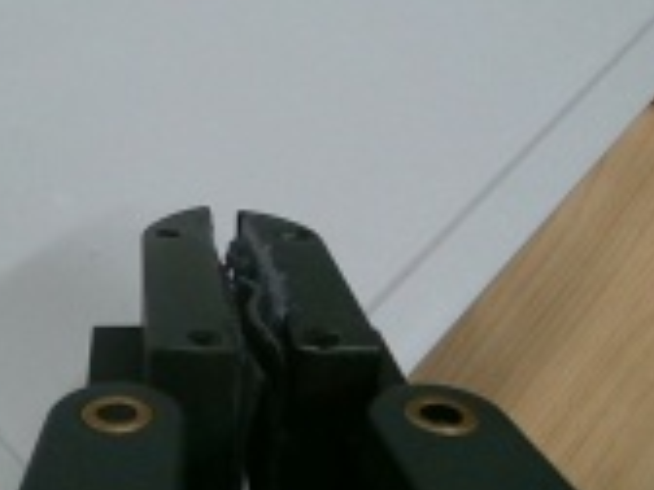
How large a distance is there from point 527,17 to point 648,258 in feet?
0.852

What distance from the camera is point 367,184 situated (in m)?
0.136

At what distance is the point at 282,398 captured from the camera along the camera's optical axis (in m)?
0.080

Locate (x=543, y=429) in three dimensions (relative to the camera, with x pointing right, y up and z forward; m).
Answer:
(0.077, -0.069, 0.335)

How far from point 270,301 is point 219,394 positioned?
1.4 cm

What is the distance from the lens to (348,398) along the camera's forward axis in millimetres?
80

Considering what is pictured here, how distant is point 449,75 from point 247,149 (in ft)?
0.145

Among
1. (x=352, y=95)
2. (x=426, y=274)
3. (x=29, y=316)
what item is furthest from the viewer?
(x=352, y=95)

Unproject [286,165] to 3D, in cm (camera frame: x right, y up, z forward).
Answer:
(-0.7, 1.2, 13.3)

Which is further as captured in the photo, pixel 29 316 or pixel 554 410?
pixel 554 410

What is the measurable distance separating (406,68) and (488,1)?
3.0 cm

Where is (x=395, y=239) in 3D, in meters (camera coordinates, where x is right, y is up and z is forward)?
(0.009, 0.001, 0.131)

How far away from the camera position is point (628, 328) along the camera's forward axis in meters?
0.381

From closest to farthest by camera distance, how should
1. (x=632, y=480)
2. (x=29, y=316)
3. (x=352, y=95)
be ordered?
(x=29, y=316) → (x=352, y=95) → (x=632, y=480)

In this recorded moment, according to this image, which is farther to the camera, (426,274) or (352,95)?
(352,95)

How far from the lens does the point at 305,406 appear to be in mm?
79

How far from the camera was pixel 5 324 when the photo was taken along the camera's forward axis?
0.332ft

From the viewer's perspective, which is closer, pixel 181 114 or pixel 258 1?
pixel 181 114

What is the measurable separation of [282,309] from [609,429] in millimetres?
290

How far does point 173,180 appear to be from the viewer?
12.5cm

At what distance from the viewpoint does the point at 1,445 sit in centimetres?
9.1

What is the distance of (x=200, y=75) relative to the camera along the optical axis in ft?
0.455

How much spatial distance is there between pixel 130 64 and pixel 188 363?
0.074 m
